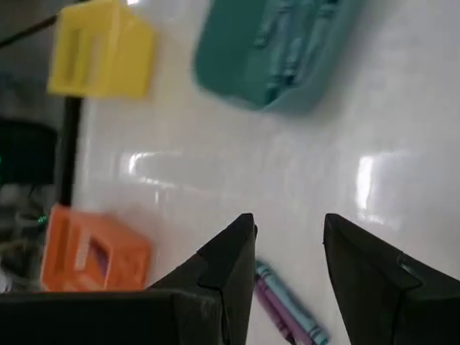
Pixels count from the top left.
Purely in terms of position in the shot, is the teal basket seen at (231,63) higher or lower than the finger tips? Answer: higher
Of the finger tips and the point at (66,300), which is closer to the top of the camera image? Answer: the finger tips
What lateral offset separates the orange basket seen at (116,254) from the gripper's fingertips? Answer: 16.7cm left
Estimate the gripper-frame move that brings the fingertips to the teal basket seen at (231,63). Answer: 3.7cm left, 5.5cm up and 20.5cm forward
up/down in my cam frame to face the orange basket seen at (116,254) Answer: down
